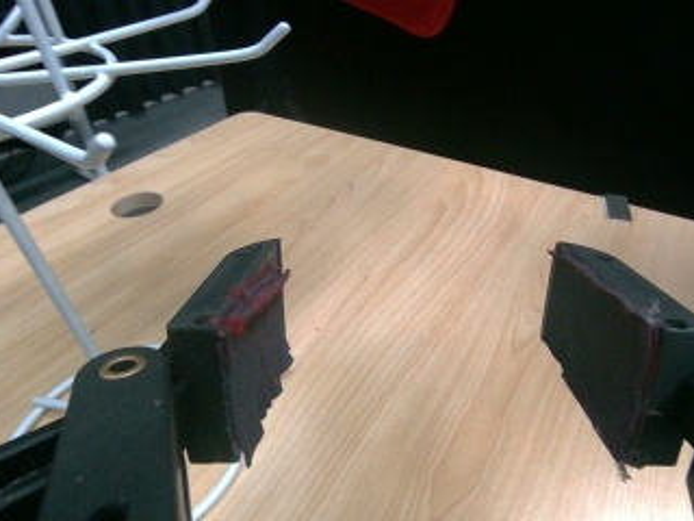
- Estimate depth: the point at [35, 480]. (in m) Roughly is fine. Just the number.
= 0.06
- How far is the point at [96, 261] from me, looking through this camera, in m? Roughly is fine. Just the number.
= 0.41
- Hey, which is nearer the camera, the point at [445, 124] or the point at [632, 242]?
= point at [632, 242]
